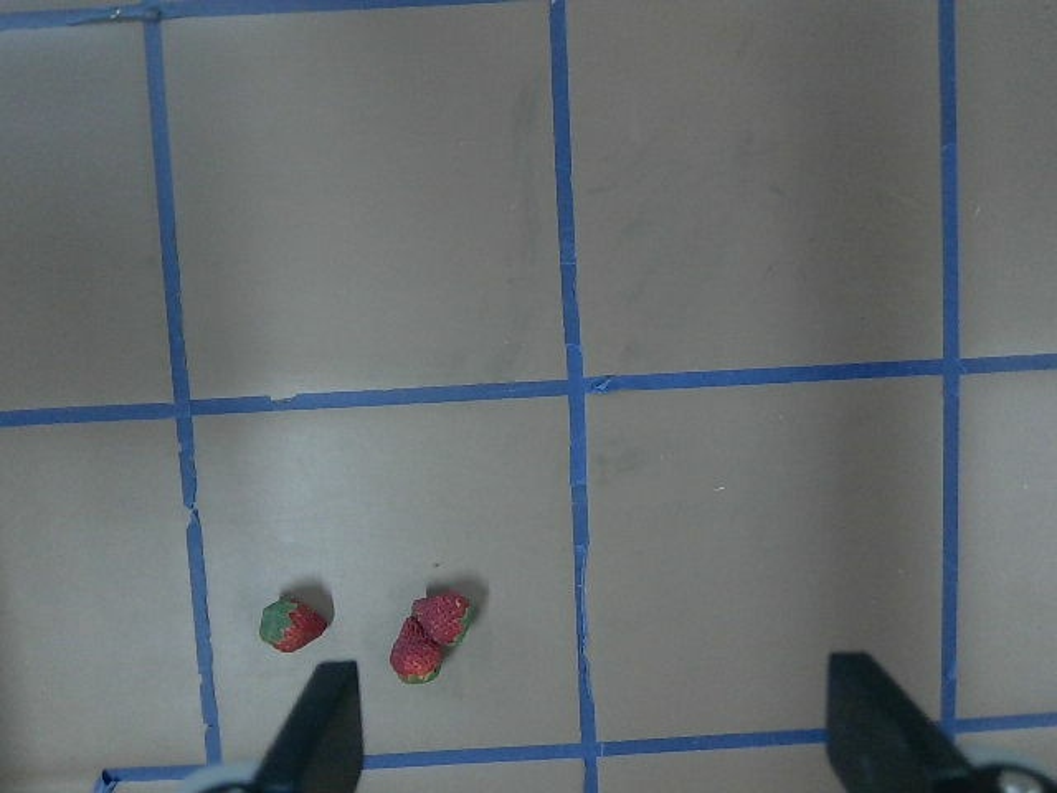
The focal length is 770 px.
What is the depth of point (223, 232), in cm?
46.8
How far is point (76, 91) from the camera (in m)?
0.459
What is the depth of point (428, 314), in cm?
47.4
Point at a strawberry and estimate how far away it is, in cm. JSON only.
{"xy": [291, 623], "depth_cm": 46.2}
